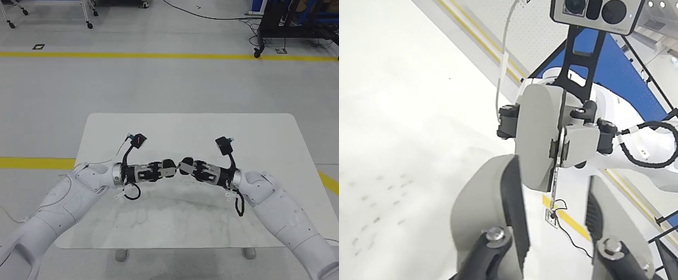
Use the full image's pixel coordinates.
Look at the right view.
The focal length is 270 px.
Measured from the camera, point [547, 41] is 2847 millimeters away.
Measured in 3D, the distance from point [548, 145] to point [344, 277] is 196 millimeters.
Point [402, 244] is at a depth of 266 millimeters.
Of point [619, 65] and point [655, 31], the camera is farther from point [655, 31].
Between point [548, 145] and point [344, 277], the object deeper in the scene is point [344, 277].
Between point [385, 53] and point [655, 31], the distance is 8190 millimeters.
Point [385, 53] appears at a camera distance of 457 millimeters.
